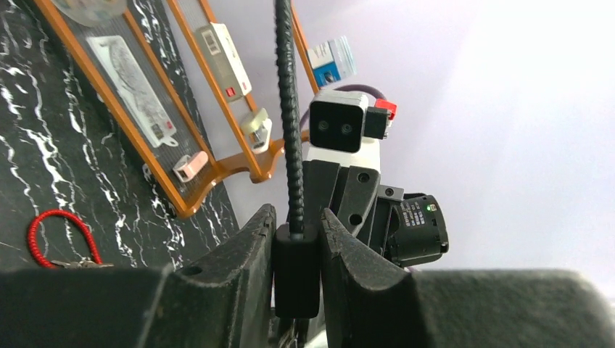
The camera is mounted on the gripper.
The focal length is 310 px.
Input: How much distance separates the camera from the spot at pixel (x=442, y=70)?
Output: 646 millimetres
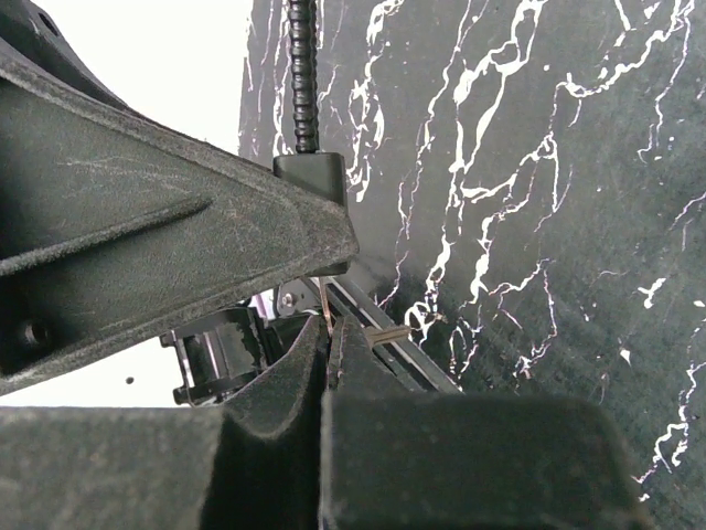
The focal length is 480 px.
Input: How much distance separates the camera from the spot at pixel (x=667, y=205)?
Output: 209 millimetres
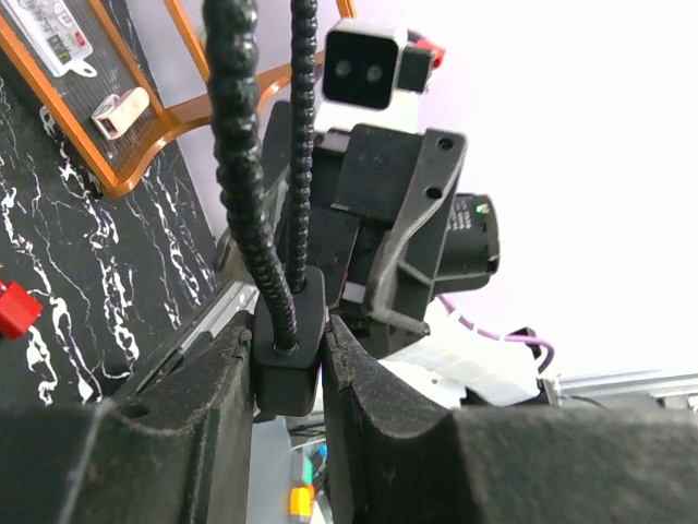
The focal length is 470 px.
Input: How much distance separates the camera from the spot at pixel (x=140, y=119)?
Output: 532 millimetres
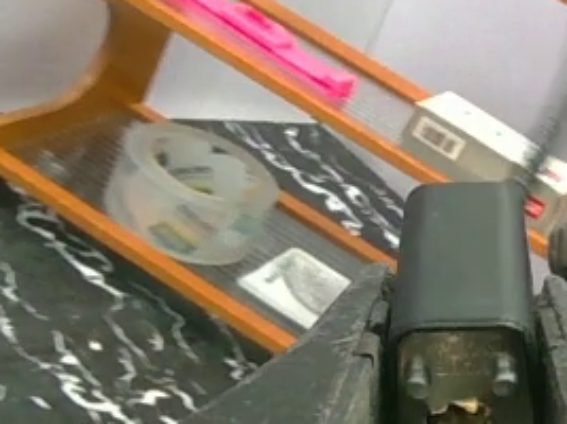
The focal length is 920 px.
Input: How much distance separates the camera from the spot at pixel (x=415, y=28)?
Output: 967 millimetres
